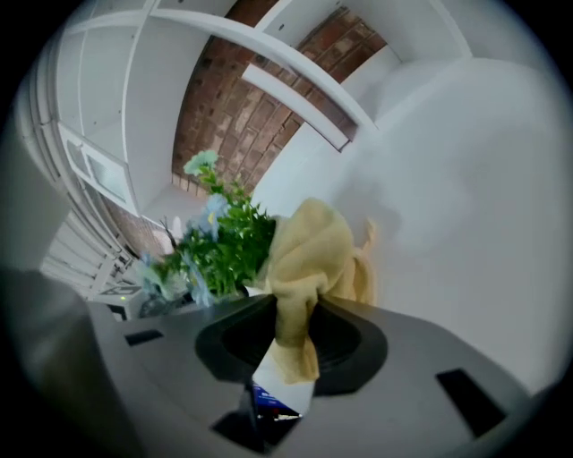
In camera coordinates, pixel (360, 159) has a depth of 20.4 centimeters.
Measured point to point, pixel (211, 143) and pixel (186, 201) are 32.6 centimeters apart.
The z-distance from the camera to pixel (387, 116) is 16.0 centimeters.
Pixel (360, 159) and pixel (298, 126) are 36.2 centimeters apart.
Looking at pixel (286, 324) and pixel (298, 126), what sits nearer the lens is pixel (286, 324).
